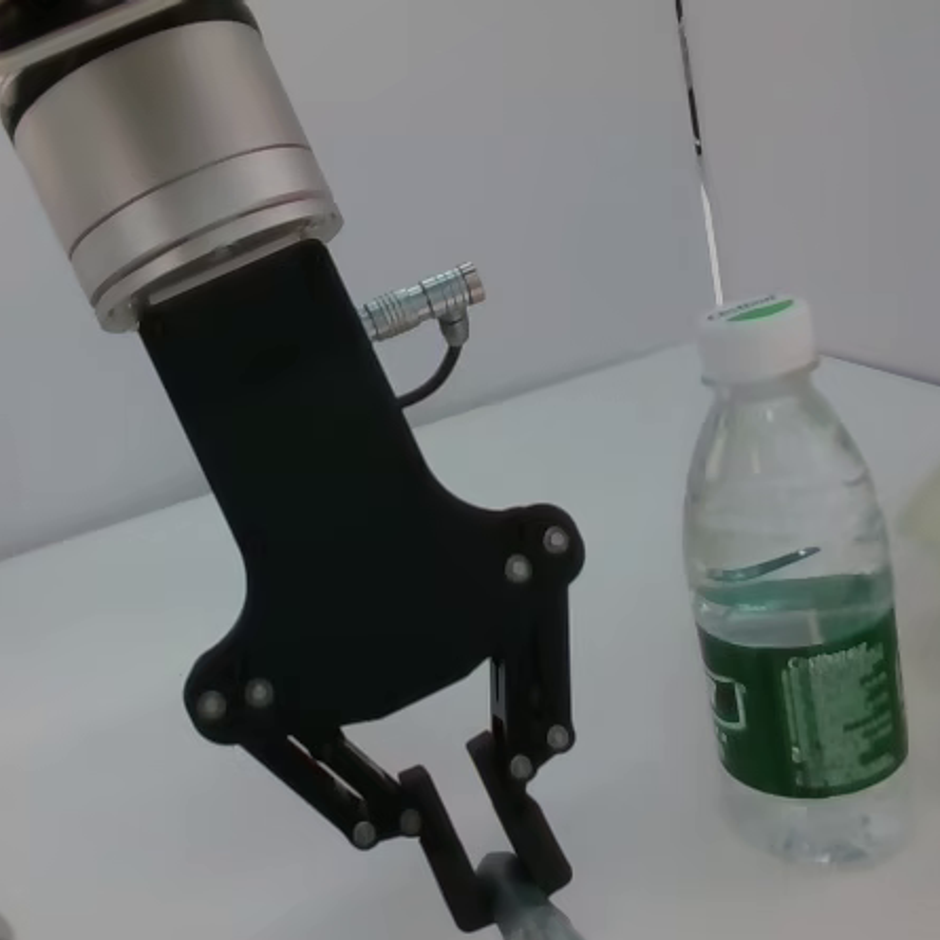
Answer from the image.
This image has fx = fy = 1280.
The actual distance between the desk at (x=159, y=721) and the bottle at (x=788, y=636) is close to 13.0 inches.
In camera coordinates, the desk has a depth of 24.0 inches.
The bottle sits 14.9 inches from the camera.
